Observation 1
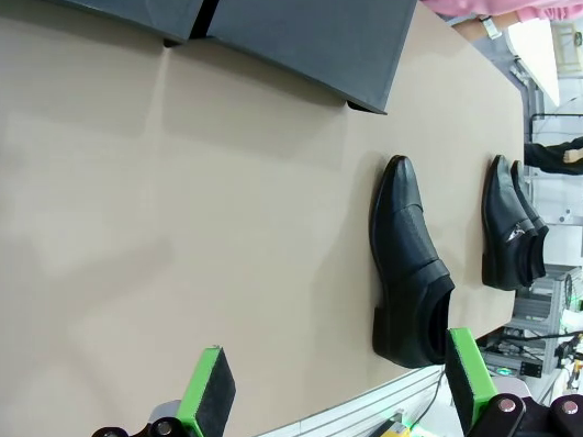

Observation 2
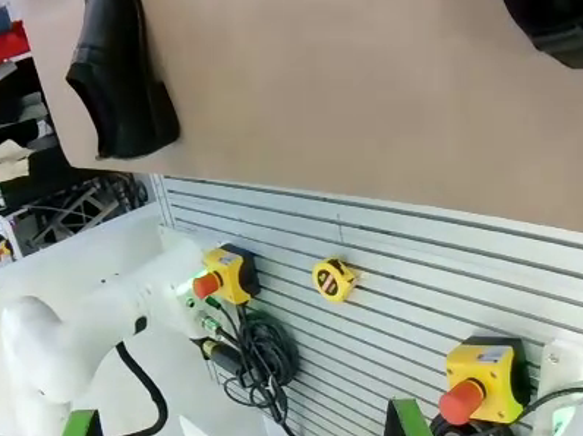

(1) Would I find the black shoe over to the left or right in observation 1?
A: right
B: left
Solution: A
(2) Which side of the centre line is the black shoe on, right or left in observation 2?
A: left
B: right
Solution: A
